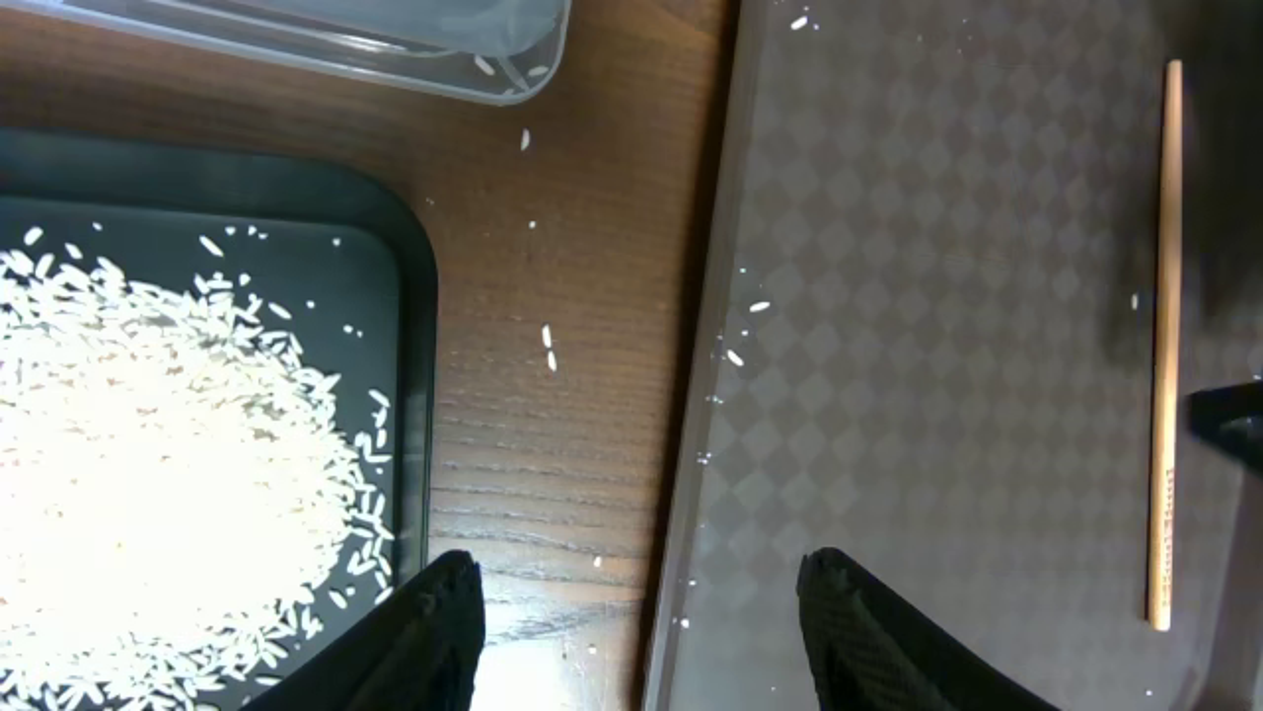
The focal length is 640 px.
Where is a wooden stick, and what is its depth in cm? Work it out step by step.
Location: (1173, 115)
Edges: (1159, 628), (1174, 62)
Span in pixels = √((1174 − 1159)² + (628 − 62)²) = 566 px
Physical span ≈ 24.1 cm
Distance from the camera = focal length × physical span / span in pixels = 640 × 24.1 / 566 = 27.3 cm
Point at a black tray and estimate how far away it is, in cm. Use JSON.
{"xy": [125, 198], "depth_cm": 16.0}
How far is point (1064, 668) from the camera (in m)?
0.272
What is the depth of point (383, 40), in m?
0.174
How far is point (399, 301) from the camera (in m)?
0.181
